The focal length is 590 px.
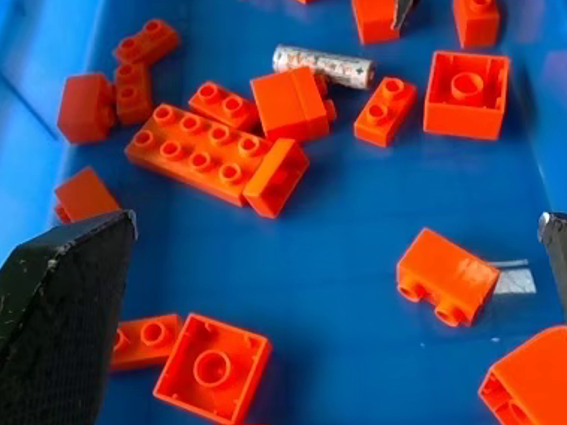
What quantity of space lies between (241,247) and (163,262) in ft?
0.099

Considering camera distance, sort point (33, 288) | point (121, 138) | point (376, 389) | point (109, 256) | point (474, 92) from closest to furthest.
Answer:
point (33, 288) → point (109, 256) → point (376, 389) → point (474, 92) → point (121, 138)

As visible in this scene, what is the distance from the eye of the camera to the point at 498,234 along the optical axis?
21.1 centimetres

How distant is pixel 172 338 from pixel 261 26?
15.9 cm

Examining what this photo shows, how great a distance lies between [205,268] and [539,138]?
13.4 cm

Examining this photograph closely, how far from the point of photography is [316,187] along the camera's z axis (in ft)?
0.761

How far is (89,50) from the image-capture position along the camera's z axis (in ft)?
0.949

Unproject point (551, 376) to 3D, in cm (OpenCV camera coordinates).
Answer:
(7.2, 4.4, 16.0)

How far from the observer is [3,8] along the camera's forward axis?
23.4 centimetres

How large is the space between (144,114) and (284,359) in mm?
126

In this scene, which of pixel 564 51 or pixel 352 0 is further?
pixel 352 0

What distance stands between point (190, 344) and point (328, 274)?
0.054 metres

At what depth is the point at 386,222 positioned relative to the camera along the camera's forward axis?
0.220m

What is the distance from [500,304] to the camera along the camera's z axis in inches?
7.82

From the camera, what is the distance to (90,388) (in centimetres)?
7.8

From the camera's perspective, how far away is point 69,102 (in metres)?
0.256

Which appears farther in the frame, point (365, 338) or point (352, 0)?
point (352, 0)

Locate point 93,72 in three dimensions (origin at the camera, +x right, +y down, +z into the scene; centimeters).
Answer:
(-9.1, -6.8, 28.3)

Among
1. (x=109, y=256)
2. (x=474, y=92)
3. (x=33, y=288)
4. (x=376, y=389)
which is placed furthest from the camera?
(x=474, y=92)

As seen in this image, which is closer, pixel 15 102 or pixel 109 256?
pixel 109 256

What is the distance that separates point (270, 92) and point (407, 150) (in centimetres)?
6.0

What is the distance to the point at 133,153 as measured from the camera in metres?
0.243

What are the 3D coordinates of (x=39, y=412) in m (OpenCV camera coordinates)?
(-0.027, 0.022, 0.066)
